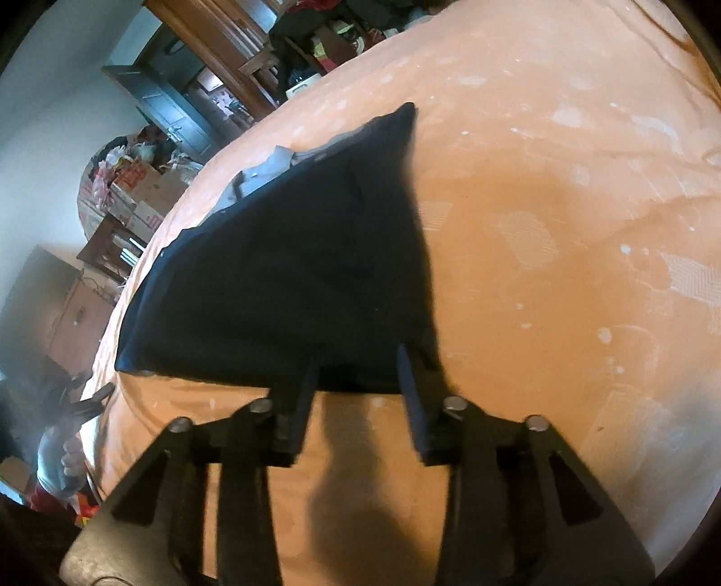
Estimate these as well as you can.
Give me the range from the camera to pixel <242, 478>. Tell me briefly.
Answer:
Somewhere near 5.1 cm.
Give me the depth of pixel <201, 343>. Answer in a sentence.
Answer:
The depth is 19.2 cm.
From this vantage point, how far off is pixel <364, 57>? Answer in a sentence.
Answer:
The camera is 71.0 cm from pixel <364, 57>.
Quick one: depth of pixel <181, 126>? Tell me briefly.
Answer:
Close to 179.1 cm.
Between pixel <233, 362> and pixel <358, 152>, which is further from where the shot was taken? Answer in a sentence.
Answer:
It would be pixel <358, 152>.
For this image, determine the depth of pixel <393, 100>. Answer in a sentence.
Answer:
It's roughly 30.7 cm from the lens.
Distance of pixel <364, 57> relative to pixel <201, 343>? Tell me briefly.
Answer:
Best guess: 100.3 cm.
